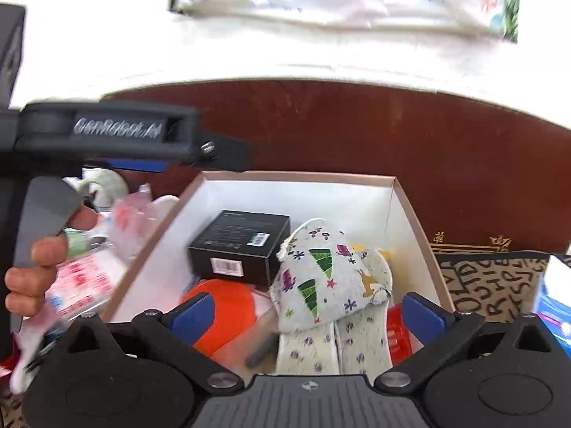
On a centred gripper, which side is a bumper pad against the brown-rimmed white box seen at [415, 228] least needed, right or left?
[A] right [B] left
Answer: [B] left
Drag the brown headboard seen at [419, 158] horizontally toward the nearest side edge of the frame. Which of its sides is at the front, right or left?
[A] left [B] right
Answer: [B] right
